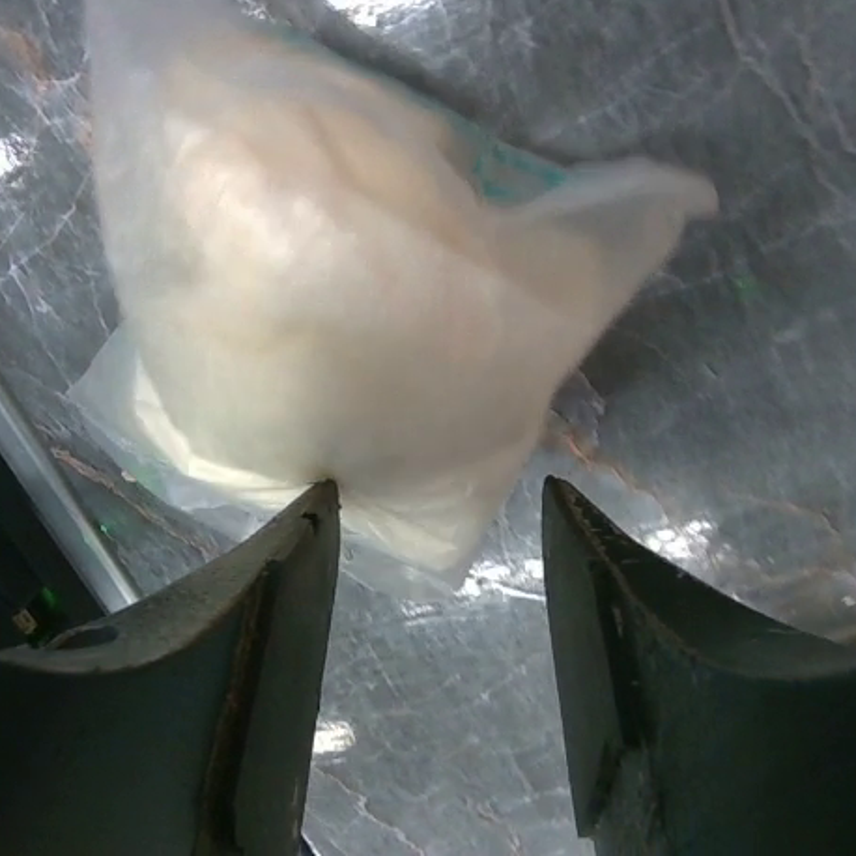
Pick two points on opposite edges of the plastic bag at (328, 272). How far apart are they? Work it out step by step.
True size ~ 8.8 cm
Opposite edges: (242, 502), (399, 86)
Size in pixels = sqrt((399 - 242)**2 + (502 - 86)**2) = 445 px
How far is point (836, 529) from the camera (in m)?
0.16
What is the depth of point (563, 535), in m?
0.12
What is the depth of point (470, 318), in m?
0.13
